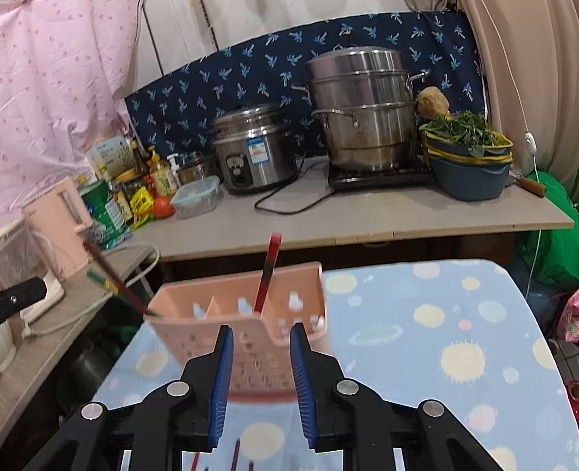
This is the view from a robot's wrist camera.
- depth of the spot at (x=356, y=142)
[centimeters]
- approximately 66.8 cm
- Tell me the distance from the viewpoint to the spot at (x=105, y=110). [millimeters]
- approximately 923 mm
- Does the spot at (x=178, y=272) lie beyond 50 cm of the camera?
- yep
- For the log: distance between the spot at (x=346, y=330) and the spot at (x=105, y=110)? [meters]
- approximately 1.190 m
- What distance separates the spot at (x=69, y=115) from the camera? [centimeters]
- approximately 76.7 cm
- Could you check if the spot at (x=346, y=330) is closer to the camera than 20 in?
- yep
